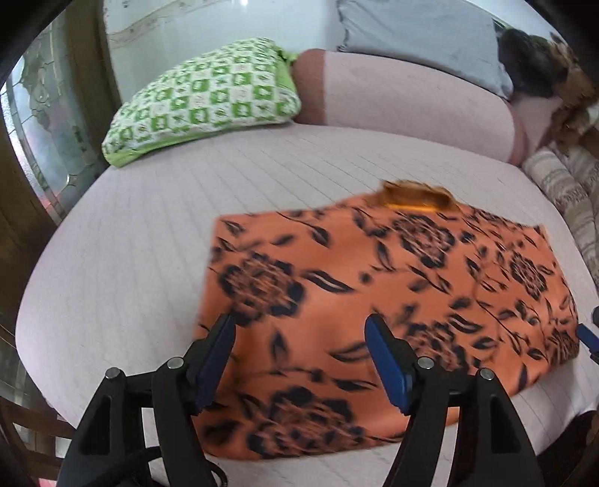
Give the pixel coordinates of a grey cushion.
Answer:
[419,38]

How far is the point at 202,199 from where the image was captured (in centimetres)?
32.0

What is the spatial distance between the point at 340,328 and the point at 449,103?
0.668 m

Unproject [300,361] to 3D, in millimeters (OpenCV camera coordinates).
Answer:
(1, 75, 152)

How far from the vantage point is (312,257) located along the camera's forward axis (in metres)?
0.207

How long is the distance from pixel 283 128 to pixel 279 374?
0.521 meters

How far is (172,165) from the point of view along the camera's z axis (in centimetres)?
40.7

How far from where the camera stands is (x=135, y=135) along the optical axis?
402 mm

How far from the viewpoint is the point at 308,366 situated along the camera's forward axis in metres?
0.150

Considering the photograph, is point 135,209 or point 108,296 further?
point 135,209

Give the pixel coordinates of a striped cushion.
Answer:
(565, 180)

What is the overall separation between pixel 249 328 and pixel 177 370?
0.331 ft

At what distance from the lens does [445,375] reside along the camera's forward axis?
0.064 meters

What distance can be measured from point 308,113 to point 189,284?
1.761 ft

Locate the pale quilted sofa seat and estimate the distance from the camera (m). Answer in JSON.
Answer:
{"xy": [131, 232], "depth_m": 0.281}

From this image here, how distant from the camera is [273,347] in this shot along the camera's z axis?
0.158 metres

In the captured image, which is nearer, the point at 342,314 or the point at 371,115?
the point at 342,314

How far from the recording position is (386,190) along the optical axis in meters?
0.269

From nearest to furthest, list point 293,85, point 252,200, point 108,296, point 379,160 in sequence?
point 108,296, point 252,200, point 379,160, point 293,85

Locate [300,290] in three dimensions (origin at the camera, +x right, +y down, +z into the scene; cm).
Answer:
(0.1, 2.9, 18.6)
